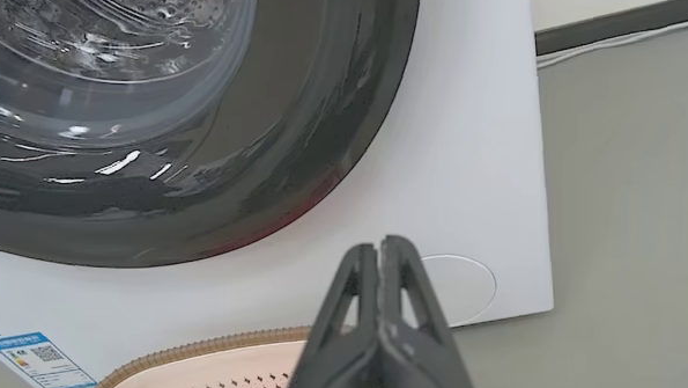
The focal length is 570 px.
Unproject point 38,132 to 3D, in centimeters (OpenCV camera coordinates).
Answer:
(-23.7, -4.8, 44.5)

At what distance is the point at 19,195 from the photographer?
0.46 metres

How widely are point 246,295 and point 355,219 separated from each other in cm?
15.8

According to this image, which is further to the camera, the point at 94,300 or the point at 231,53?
the point at 94,300

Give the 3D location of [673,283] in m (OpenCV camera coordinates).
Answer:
(0.347, 0.095, 0.584)

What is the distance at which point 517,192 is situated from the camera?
1.587ft

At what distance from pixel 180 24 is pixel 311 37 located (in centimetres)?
11.8

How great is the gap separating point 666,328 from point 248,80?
1.548 feet

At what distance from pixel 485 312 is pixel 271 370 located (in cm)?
22.9

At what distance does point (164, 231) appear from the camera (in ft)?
1.53

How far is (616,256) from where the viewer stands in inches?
24.71

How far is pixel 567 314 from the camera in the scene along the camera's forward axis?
0.60 metres

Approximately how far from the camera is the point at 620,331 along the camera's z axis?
0.57 m

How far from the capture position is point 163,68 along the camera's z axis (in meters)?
0.42

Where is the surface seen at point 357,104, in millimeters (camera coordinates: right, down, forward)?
(9, -58, 370)

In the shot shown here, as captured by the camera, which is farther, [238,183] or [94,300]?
[94,300]

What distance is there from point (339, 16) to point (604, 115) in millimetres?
582

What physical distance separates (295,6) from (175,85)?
0.13 m

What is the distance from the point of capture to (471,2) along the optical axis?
0.36m

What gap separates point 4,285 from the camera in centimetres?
57.7
